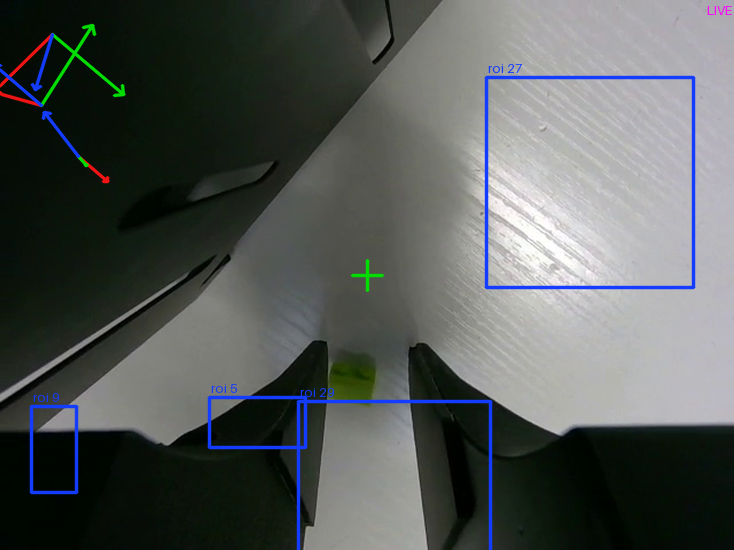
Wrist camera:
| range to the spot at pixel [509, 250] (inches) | 5.6 |
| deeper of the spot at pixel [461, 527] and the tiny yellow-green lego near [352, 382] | tiny yellow-green lego near [352, 382] |
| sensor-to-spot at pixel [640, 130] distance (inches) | 5.0 |
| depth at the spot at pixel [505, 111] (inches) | 5.0 |
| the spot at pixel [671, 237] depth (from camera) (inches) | 5.4 |
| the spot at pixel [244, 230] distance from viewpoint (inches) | 5.3 |
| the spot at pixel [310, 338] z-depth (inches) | 6.1 |
